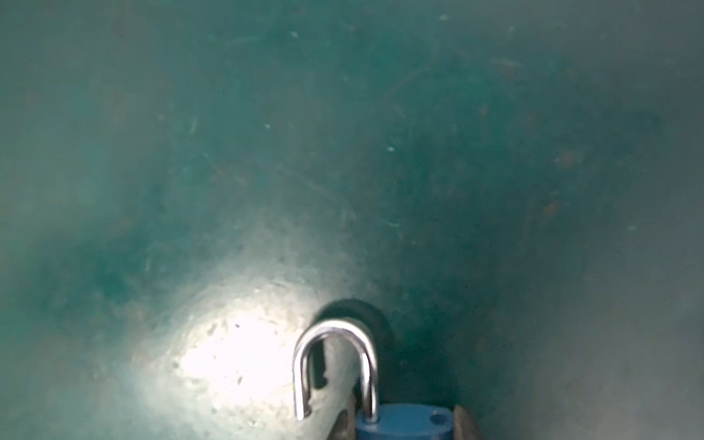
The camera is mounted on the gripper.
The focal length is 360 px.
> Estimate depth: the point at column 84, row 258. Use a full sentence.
By my estimate, the point at column 84, row 258 is 10.6 centimeters from the camera.
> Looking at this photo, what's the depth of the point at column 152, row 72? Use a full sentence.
Measured from the camera, the point at column 152, row 72 is 9.6 centimeters away.
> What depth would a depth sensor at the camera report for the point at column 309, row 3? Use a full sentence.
The depth of the point at column 309, row 3 is 8.7 centimeters.
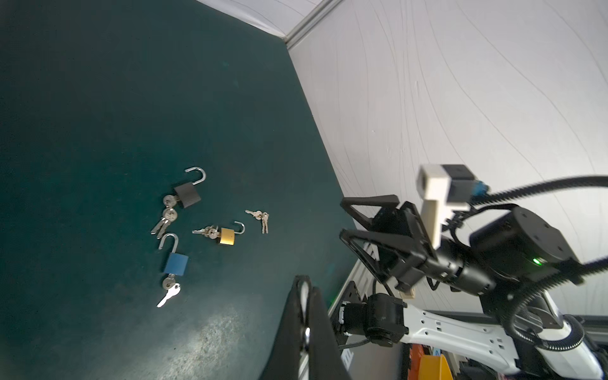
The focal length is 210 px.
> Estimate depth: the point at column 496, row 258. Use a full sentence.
By my estimate, the point at column 496, row 258 is 23.7 centimeters from the camera.
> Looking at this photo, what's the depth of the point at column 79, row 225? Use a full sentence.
Measured from the camera, the point at column 79, row 225 is 23.1 centimeters away.
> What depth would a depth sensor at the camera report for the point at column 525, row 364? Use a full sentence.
The depth of the point at column 525, row 364 is 33.7 centimeters.
